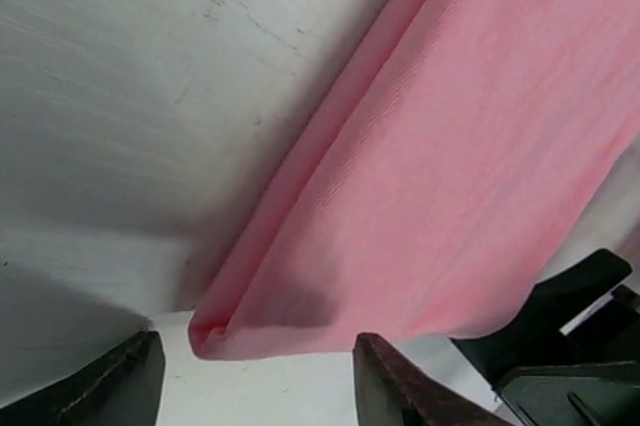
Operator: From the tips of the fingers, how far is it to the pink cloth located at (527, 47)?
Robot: 10.2 cm
